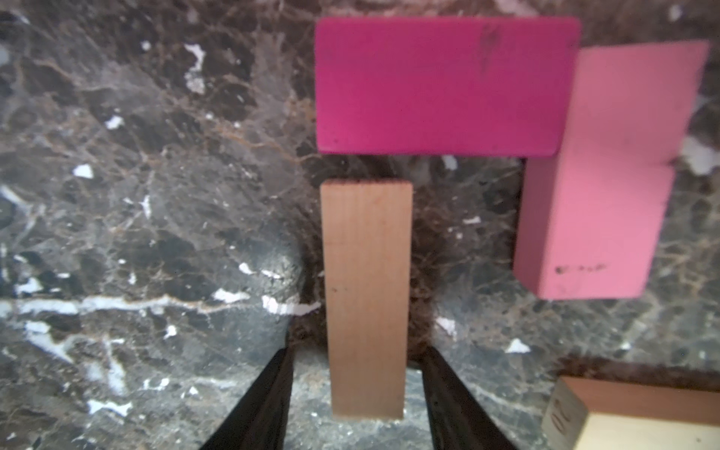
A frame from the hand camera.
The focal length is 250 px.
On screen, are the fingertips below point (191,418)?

No

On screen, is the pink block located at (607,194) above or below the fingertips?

Above

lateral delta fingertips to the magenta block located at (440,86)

Right 2.1 cm

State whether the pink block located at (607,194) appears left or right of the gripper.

Right

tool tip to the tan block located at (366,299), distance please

~3.5 cm

